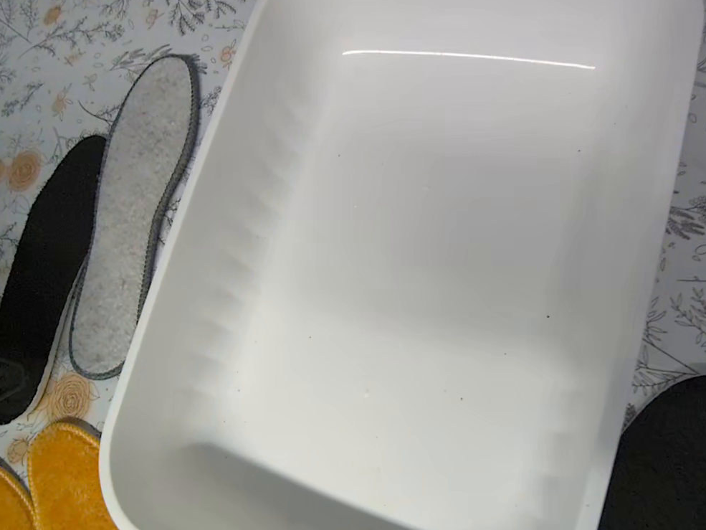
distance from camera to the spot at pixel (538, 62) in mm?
Estimated at 331 mm.
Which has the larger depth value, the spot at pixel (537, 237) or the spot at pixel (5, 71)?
That would be the spot at pixel (5, 71).
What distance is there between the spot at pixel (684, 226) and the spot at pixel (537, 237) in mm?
Roughly 77 mm.
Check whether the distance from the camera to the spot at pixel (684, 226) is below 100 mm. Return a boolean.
false
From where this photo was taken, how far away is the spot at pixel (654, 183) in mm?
Somewhere near 224 mm.
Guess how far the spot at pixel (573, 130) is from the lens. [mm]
It's 315 mm away.
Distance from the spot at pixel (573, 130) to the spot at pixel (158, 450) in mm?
I'd say 316 mm.
